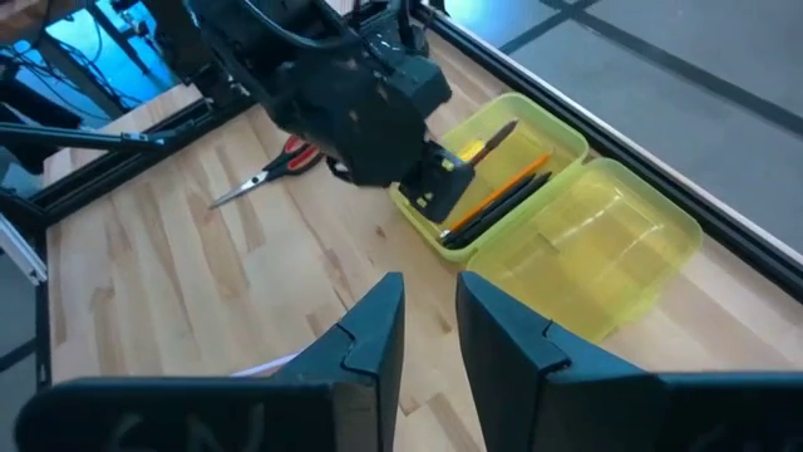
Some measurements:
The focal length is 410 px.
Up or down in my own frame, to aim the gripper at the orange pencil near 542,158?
It's down in the gripper's frame.

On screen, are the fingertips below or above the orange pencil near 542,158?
In the image, the fingertips are below the orange pencil near 542,158.

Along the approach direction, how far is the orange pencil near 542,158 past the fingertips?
The orange pencil near 542,158 is 40.6 cm ahead.

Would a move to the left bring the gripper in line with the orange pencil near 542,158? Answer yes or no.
no

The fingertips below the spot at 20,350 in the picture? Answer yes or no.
No.

